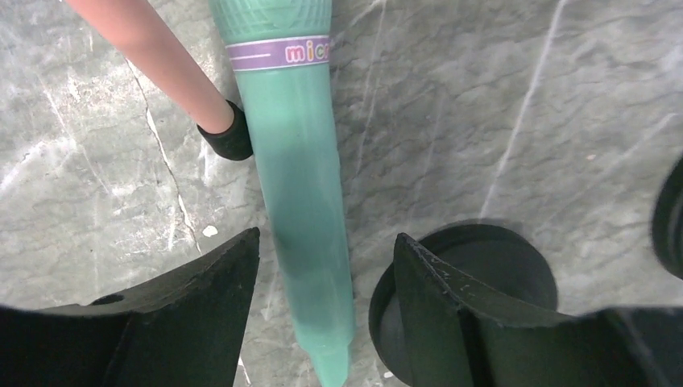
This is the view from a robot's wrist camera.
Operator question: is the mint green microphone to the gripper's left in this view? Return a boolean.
True

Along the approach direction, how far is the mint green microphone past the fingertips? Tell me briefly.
Around 3 cm forward.

